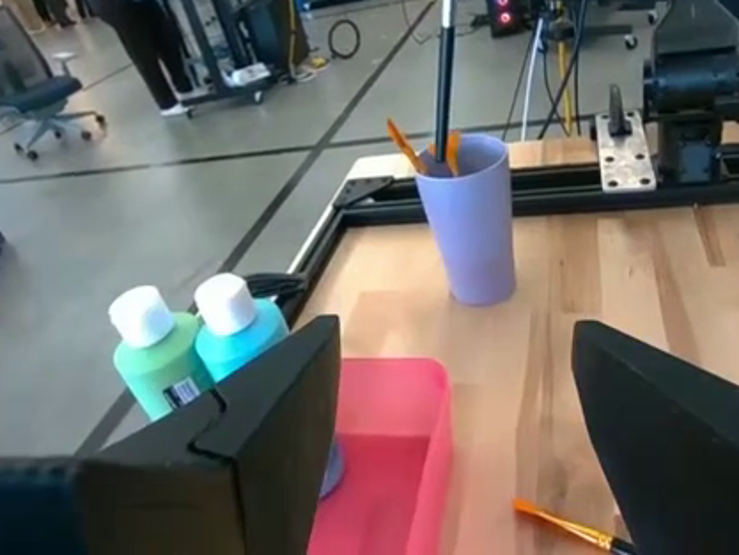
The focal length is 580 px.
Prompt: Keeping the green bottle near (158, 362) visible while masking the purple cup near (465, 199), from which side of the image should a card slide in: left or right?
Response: right

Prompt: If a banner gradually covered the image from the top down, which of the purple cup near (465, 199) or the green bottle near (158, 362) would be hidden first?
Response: the purple cup

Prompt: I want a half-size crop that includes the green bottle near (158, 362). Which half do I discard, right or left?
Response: right

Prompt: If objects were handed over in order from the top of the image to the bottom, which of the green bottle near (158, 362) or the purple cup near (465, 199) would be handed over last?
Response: the green bottle

